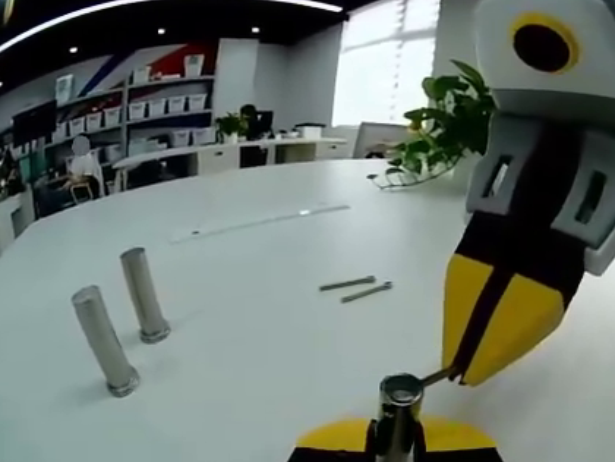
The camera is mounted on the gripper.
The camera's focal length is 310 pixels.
Estimate, in the real 3D scene, the distance from the surface at x=533, y=301 to the shiny upright pin @ x=396, y=439. Answer: about 2.8 inches
Estimate, in the real 3D scene, the distance from the surface at x=232, y=266 to the surface at x=382, y=431. Answer: about 9.8 inches
Estimate, in the real 3D scene, the distance from the surface at x=218, y=99 to the surface at x=281, y=357. Answer: about 215.1 inches
